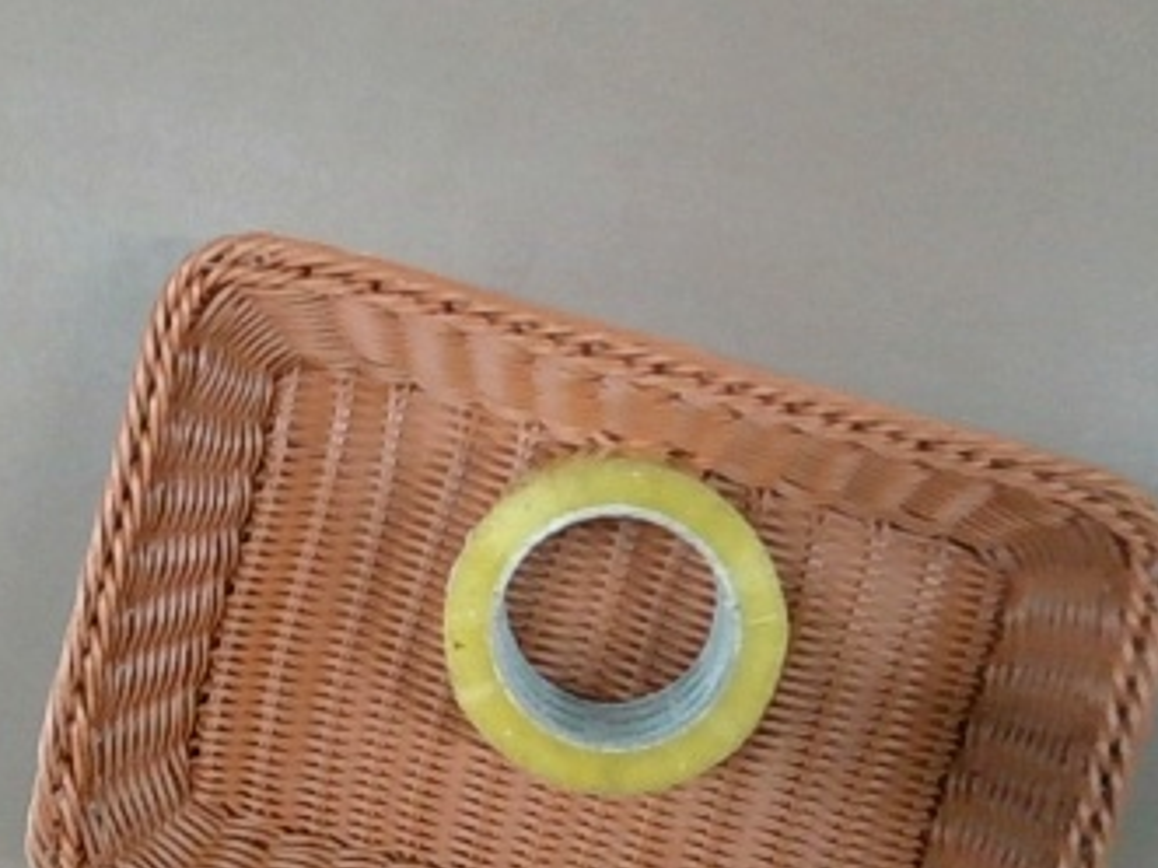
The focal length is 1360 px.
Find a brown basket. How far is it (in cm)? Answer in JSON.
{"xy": [271, 806], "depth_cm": 51.2}
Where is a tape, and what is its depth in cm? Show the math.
Location: (627, 747)
Edge pixels: (446, 626), (785, 626)
Size in pixels = 785 - 446 = 339 px
True size ≈ 11.2 cm
Distance from the camera = focal length * true size / size in pixels = 1360 * 11.2 / 339 = 44.9 cm
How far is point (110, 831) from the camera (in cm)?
47.9
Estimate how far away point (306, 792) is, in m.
0.512
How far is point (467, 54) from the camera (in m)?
0.500
